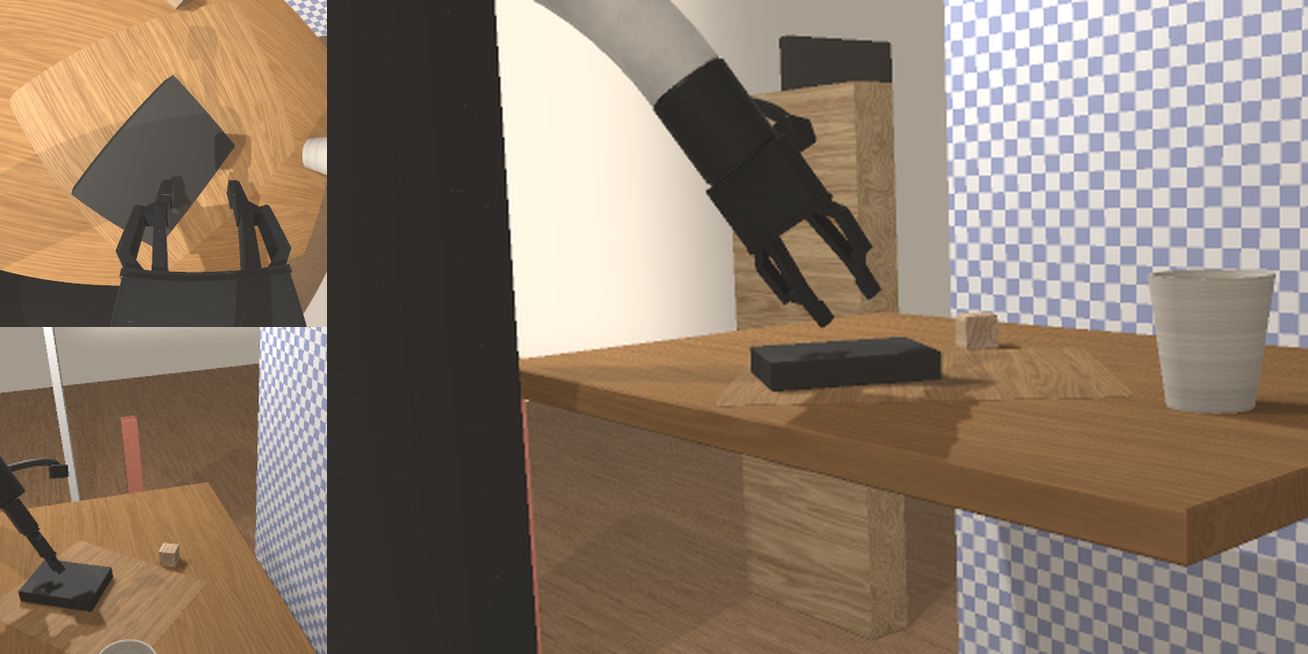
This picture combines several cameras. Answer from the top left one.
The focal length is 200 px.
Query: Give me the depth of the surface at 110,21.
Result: 0.167 m.
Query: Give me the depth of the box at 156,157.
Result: 0.182 m.
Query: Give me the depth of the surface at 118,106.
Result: 0.186 m.
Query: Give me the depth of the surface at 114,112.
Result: 0.186 m.
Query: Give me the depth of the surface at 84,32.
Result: 0.160 m.
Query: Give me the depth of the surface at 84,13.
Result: 0.155 m.
